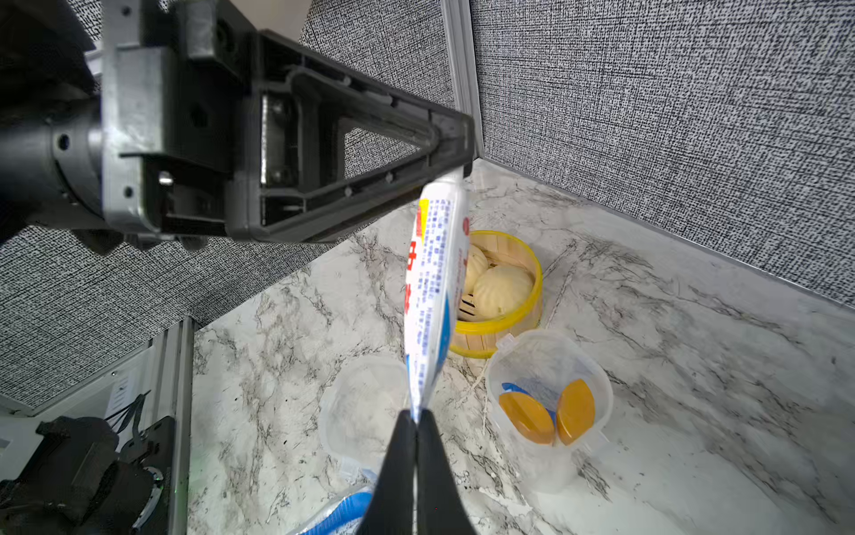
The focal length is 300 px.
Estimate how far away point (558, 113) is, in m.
0.559
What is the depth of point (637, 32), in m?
0.401
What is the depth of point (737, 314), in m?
0.342
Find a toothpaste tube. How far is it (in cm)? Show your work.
Pixel: (441, 232)
Edges: (405, 291), (460, 298)
Span in the image = √((460 - 405)² + (298 - 291)²) = 55 px
Real span ≈ 1.9 cm
Distance = focal length × real span / span in the image = 300 × 1.9 / 55 = 10.4 cm
